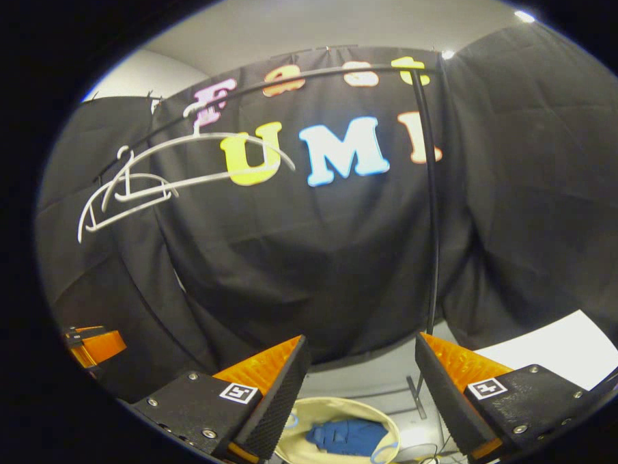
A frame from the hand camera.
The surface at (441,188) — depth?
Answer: The surface at (441,188) is at a depth of 837 mm.
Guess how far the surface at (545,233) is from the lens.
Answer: The surface at (545,233) is at a depth of 394 mm.
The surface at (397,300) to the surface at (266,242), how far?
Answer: Going straight from the surface at (397,300) to the surface at (266,242) covers 743 mm.
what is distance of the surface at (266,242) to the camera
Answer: The depth of the surface at (266,242) is 1023 mm.
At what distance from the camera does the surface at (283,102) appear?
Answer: The surface at (283,102) is at a depth of 892 mm.
